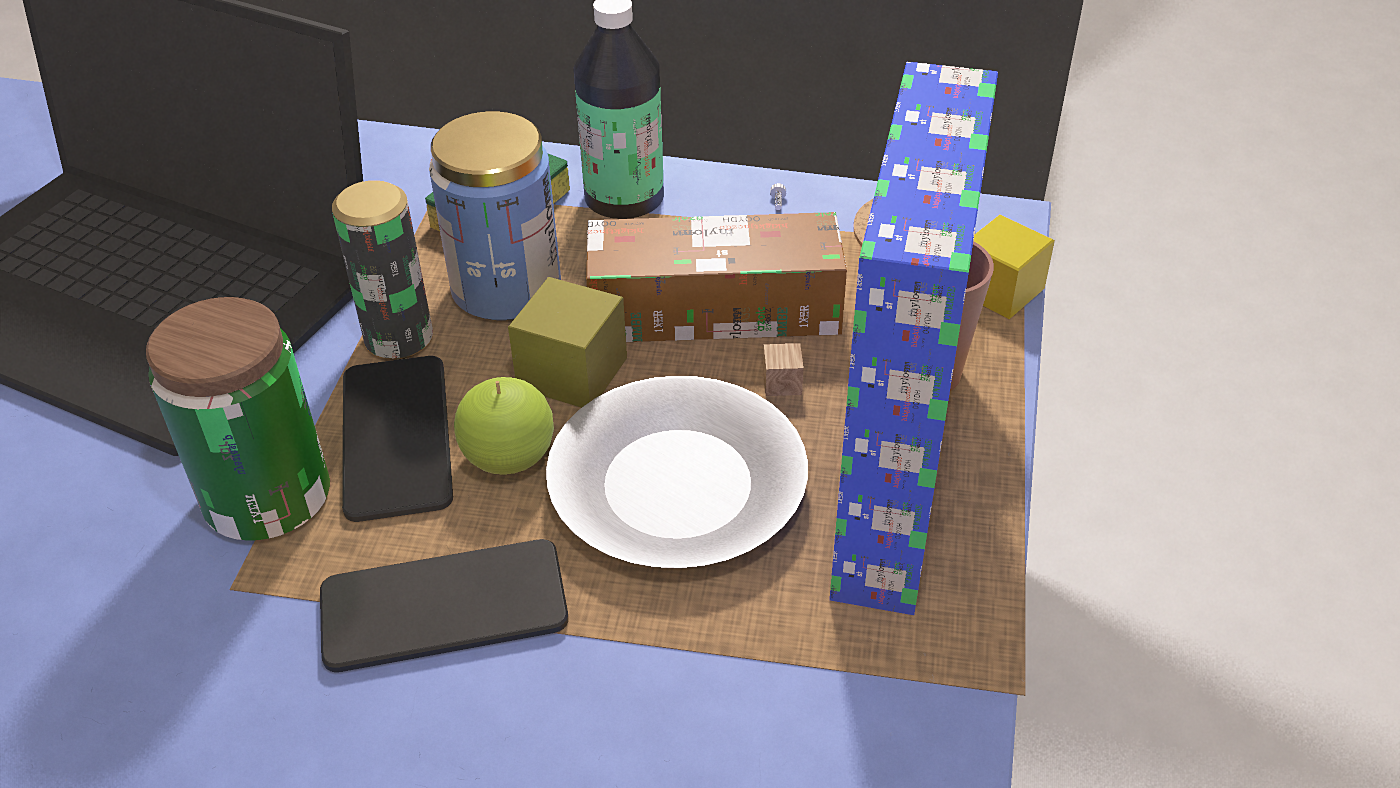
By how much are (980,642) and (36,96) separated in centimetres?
104.6

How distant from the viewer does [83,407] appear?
999 millimetres

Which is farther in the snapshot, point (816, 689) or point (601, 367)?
point (601, 367)

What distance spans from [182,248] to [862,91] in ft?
2.281

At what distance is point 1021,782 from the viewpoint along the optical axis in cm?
163.3

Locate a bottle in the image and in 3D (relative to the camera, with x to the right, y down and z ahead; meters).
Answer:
[619,117], at (-0.065, -0.223, 1.104)

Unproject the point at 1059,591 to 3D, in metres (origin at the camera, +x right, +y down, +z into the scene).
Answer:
(0.482, 0.265, 1.838)

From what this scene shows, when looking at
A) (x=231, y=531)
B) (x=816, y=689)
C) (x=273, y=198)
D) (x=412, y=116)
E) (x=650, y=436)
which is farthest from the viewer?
(x=412, y=116)

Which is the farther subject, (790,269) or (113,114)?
(113,114)

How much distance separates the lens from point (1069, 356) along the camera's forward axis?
217.3 centimetres

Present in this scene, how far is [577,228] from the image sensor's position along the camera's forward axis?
3.824 ft

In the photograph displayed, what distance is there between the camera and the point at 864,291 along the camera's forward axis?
699mm

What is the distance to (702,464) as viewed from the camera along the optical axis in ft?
3.150

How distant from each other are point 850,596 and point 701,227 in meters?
0.332

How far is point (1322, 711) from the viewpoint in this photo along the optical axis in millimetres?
1699

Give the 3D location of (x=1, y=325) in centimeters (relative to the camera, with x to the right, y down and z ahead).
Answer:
(-54.4, -5.3, 106.6)

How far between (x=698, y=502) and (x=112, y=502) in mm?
406

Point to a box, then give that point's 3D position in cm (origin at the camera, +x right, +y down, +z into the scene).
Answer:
(908, 331), at (10.8, -3.2, 71.0)

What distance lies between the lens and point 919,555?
0.828m
